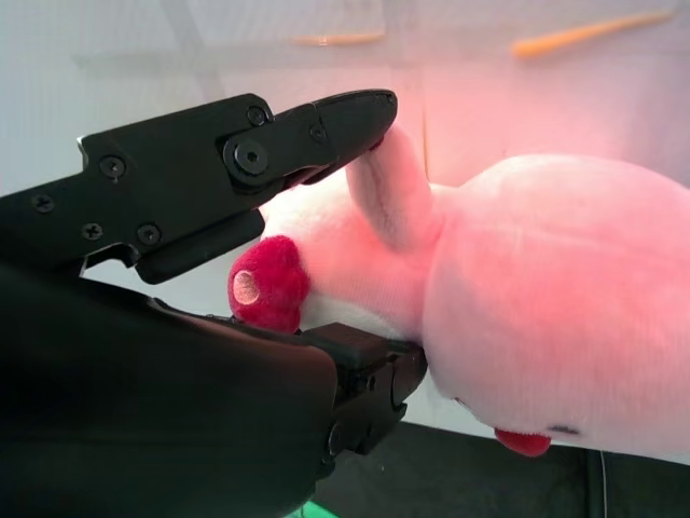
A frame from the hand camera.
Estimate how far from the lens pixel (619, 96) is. Approx. 5.8 in
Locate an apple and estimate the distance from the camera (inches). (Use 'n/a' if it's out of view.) n/a
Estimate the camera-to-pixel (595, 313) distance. Approx. 4.7 in
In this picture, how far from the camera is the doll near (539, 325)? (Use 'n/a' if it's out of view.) Approx. 4.9 in
